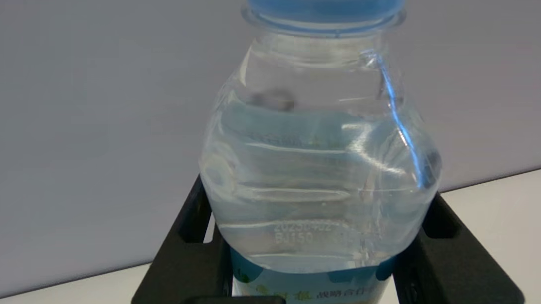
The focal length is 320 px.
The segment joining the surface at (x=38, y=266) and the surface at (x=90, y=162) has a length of 6.1 inches.
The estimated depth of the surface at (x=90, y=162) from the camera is 10.7 inches.
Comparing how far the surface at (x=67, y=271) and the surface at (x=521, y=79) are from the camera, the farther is the surface at (x=67, y=271).
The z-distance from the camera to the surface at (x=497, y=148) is 13.8 inches.
